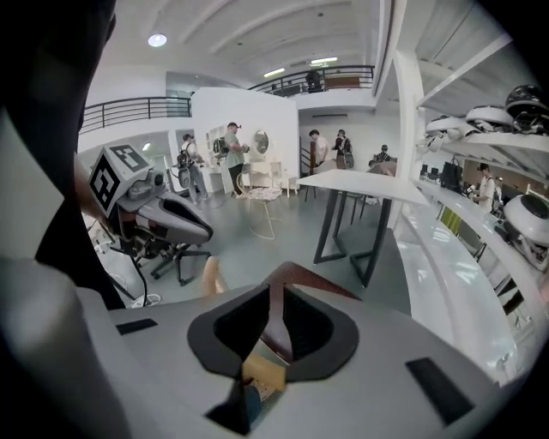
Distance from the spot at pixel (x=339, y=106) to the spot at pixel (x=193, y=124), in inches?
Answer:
184.3 in.
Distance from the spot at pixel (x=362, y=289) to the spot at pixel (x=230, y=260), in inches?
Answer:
46.8 in.
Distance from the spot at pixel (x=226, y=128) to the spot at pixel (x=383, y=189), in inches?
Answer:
145.1 in.
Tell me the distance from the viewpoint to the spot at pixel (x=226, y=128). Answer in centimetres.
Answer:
281.9 cm.
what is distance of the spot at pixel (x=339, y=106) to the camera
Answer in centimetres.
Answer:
267.4 cm.
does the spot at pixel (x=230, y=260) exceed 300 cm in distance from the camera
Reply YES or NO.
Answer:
NO.
